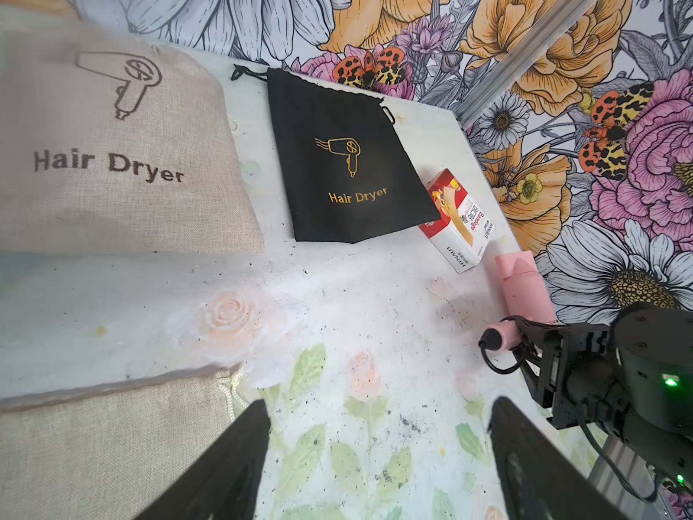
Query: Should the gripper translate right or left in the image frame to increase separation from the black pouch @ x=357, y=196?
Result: right
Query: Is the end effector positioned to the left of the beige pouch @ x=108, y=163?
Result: nope
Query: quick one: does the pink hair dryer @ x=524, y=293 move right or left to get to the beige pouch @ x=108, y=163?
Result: left
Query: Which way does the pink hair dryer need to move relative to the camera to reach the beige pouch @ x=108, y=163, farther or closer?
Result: closer
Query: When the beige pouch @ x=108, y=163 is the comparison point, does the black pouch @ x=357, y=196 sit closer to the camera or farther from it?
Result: farther
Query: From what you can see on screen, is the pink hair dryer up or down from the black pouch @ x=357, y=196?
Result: down
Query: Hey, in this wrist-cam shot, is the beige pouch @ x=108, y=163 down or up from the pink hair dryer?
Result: up
